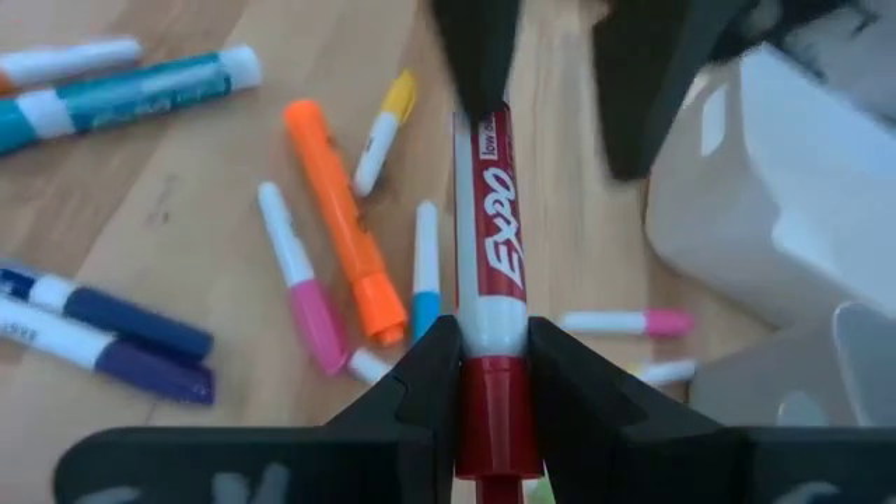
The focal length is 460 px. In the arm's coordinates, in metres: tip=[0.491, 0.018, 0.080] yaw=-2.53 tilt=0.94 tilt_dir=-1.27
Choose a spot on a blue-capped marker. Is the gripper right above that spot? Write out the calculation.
Blue-capped marker: at (142, 326)
Where the gripper would land: (494, 332)
Error right in the picture ≈ -0.090 m
Error up in the picture ≈ 0.016 m
Picture right, in the arm's axes = (cos(yaw), sin(yaw)) = (cos(-2.53), sin(-2.53)) = (-0.819, -0.574)
Picture up, in the arm's axes = (-sin(yaw), cos(yaw)) = (0.574, -0.819)
Move = error right × picture right + error up × picture up = -0.090 × (-0.819, -0.574) + 0.016 × (0.574, -0.819) = (0.083, 0.039) m
Target = tip + move = (0.491, 0.018) + (0.083, 0.039) = (0.574, 0.057) m
Length of the move = √(0.083² + 0.039²) = 0.092 m
Lined up (within 0.02 m)? 0.092 ≥ 0.02, so no
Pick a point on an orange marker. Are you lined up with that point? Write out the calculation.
Orange marker: at (381, 308)
Where the gripper would land: (494, 332)
Error right in the picture ≈ -0.009 m
Error up in the picture ≈ 0.034 m
Picture right, in the arm's axes = (cos(yaw), sin(yaw)) = (cos(-2.53), sin(-2.53)) = (-0.819, -0.574)
Picture up, in the arm's axes = (-sin(yaw), cos(yaw)) = (0.574, -0.819)
Move = error right × picture right + error up × picture up = -0.009 × (-0.819, -0.574) + 0.034 × (0.574, -0.819) = (0.027, -0.023) m
Target = tip + move = (0.491, 0.018) + (0.027, -0.023) = (0.518, -0.005) m
Length of the move = √(0.027² + (-0.023)²) = 0.035 m
Lined up (within 0.02 m)? 0.035 ≥ 0.02, so no
